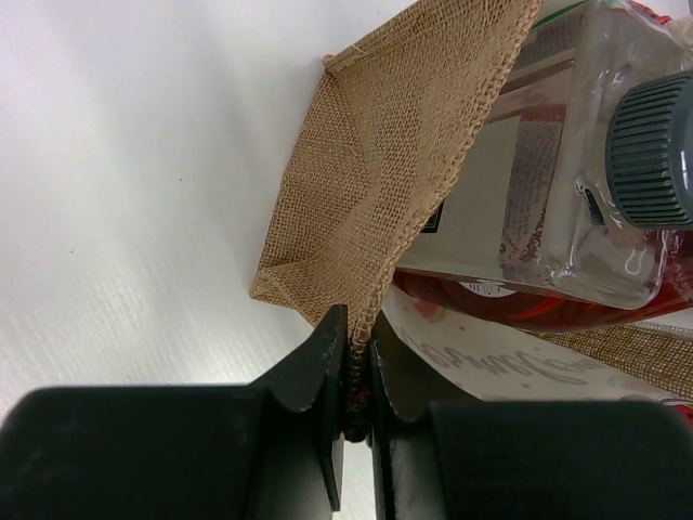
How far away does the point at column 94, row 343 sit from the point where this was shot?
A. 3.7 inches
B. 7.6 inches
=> B
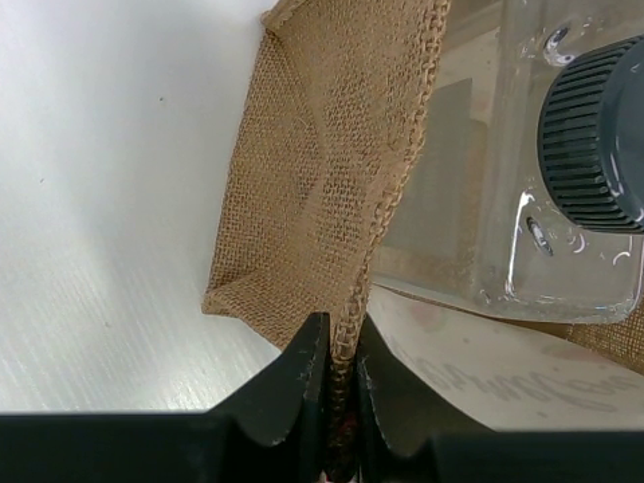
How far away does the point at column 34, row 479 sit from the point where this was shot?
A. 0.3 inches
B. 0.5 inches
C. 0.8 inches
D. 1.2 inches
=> D
